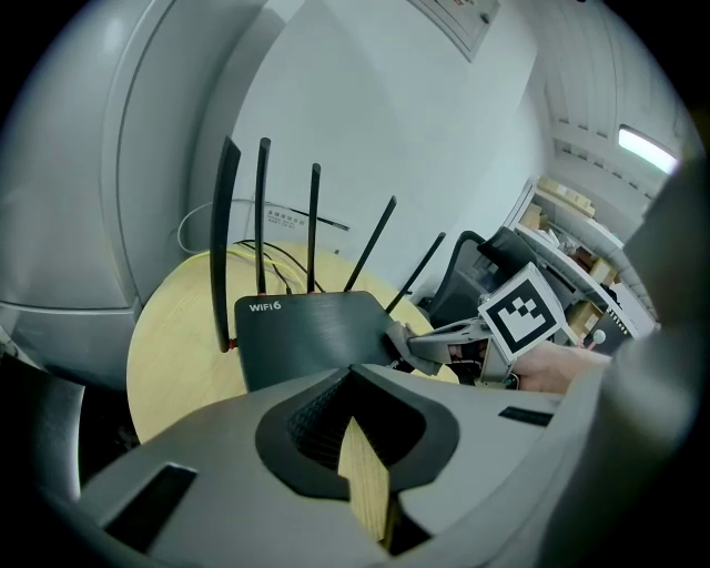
### Is the antennas at (x=313, y=227) more in the foreground than the spot at (x=446, y=195)?
Yes

### How far does the camera sit from the spot at (x=235, y=217)? Give it in mm.
408 mm

### More than 590 mm between the camera and the spot at (x=365, y=129)?
No

### Please determine how far apart the spot at (x=333, y=251) and the antennas at (x=313, y=227) are. Give it in mm.
346 mm

### How much distance separates the camera from the spot at (x=242, y=337)? Give it in mm.
157 mm

